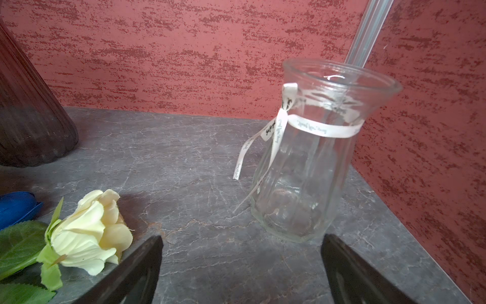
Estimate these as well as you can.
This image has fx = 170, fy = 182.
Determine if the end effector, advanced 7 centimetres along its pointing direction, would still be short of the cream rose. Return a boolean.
False
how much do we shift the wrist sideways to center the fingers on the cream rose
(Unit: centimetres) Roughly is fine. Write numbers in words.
Thirteen centimetres left
